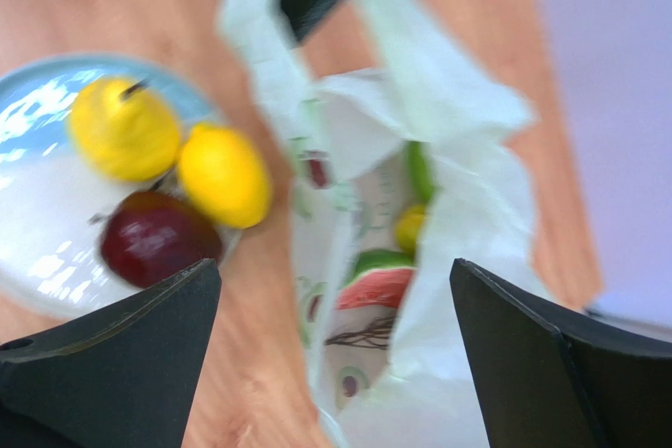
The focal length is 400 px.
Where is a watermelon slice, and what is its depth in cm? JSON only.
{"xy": [381, 274], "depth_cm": 38.1}
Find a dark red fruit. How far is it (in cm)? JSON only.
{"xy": [160, 237], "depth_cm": 27.4}
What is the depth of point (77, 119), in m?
0.267
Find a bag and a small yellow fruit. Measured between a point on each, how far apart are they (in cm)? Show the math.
Bag: at (395, 396), depth ≈ 29.6 cm
Small yellow fruit: at (224, 176), depth ≈ 30.2 cm
Difference across the image ≈ 20.8 cm
Depth difference = 30.2 − 29.6 = 0.6 cm
Total distance = √(difference across the image² + depth difference²) = √(20.8² + 0.6²) = 20.8 cm
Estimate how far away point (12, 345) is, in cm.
7.8
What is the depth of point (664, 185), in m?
0.525
